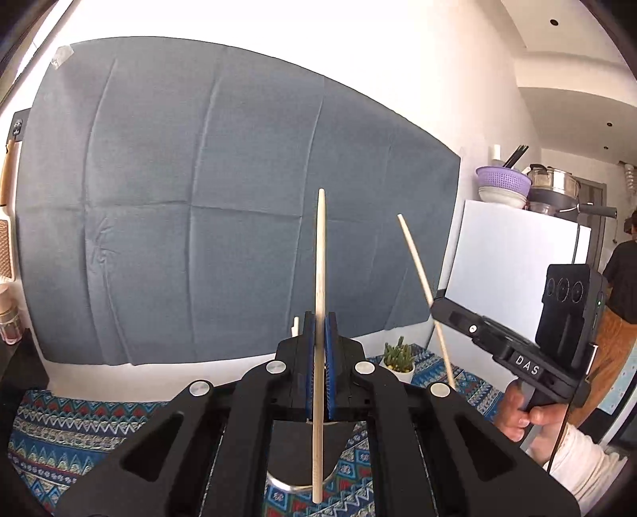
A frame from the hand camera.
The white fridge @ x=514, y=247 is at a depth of 62.7cm.
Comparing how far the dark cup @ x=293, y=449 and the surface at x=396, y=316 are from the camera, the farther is the surface at x=396, y=316.
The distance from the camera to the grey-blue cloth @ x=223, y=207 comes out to 38.4cm.
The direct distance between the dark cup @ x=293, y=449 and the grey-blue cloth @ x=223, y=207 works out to 36.6cm.
